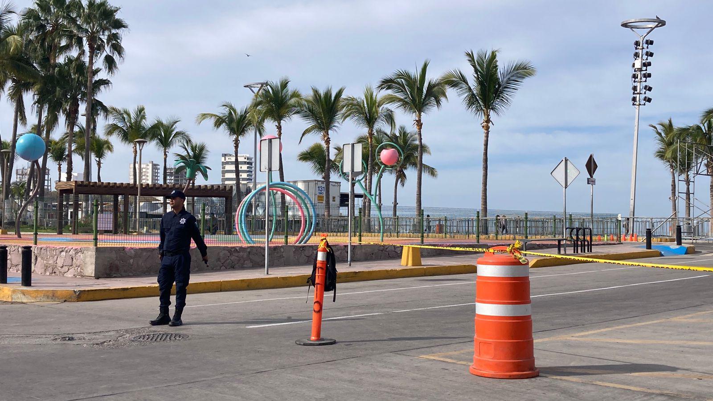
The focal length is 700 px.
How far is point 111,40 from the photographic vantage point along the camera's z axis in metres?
44.8

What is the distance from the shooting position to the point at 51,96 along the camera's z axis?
1738 inches

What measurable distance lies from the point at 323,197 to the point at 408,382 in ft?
181

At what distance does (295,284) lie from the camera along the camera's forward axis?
1617cm

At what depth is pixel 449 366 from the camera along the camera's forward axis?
6699 mm

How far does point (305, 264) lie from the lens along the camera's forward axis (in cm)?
2048

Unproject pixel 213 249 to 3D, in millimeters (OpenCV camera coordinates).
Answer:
(-3716, 1266, 18266)

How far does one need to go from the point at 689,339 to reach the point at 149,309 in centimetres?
806

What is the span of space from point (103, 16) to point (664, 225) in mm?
34815

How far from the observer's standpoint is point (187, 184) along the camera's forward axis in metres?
41.2

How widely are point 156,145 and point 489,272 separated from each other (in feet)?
175

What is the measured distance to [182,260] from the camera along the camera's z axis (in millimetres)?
9617

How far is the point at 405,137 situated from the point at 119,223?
44582 mm

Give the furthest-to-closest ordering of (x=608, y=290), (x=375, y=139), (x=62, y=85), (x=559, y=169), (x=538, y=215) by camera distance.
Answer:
(x=375, y=139), (x=62, y=85), (x=538, y=215), (x=559, y=169), (x=608, y=290)

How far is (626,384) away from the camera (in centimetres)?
589

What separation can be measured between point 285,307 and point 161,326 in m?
2.74

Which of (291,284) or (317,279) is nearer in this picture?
(317,279)

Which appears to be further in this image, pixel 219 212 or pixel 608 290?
pixel 219 212

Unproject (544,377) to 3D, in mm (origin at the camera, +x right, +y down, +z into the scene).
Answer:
(1652, 1550, 6180)

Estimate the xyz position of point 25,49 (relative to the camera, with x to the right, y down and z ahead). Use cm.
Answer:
(-1963, -895, 4178)

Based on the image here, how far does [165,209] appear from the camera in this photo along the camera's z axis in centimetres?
4003

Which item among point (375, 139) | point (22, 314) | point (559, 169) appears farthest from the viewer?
point (375, 139)
